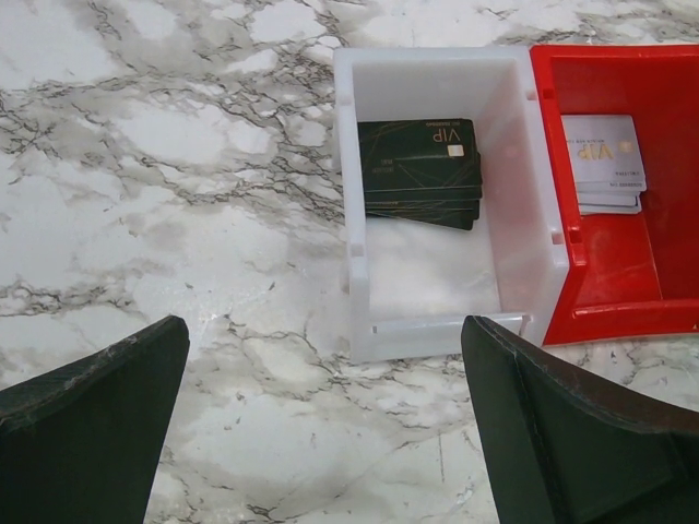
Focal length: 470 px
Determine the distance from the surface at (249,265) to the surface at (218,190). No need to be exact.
around 0.06m
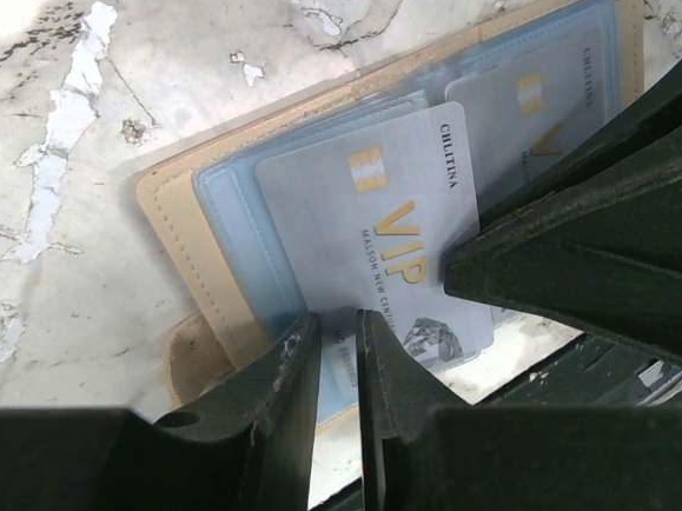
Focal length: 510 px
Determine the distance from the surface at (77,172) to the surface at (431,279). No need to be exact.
around 0.10m
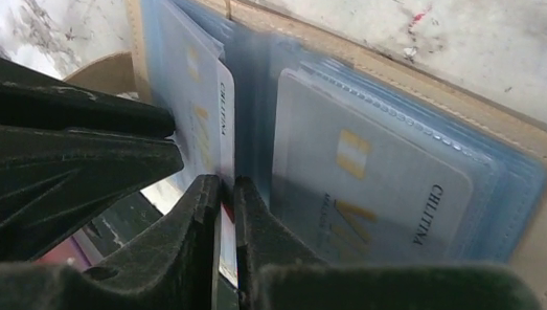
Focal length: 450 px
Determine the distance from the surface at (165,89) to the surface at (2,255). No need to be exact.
around 0.08m
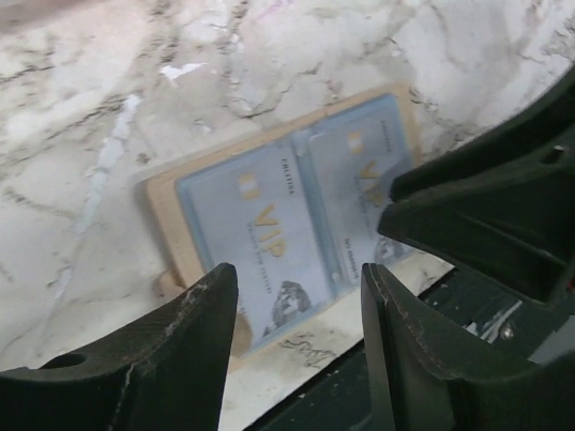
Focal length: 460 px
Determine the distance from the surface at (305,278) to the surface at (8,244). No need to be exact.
around 0.13m
